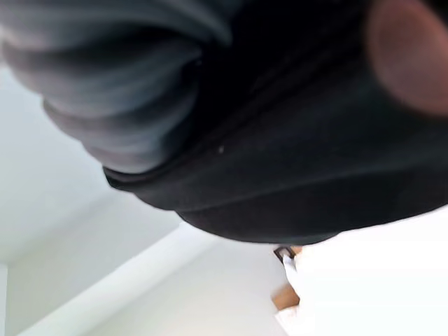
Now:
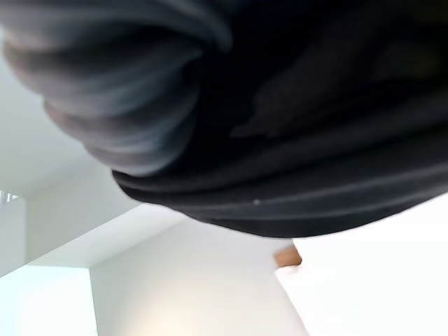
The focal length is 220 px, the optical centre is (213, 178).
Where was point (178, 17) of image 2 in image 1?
on the gripper
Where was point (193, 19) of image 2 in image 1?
on the gripper
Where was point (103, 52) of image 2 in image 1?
on the gripper
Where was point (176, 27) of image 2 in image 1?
on the gripper
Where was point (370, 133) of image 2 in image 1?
on the gripper
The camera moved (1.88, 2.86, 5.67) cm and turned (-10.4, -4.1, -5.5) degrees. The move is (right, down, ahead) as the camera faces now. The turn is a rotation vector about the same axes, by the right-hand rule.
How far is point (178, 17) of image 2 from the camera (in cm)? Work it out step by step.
In image 1: it moves with the camera, so can't triangulate
Depth by eye ~ 6.1 cm
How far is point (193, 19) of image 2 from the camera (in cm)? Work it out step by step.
In image 1: it moves with the camera, so can't triangulate
Depth by eye ~ 6.4 cm
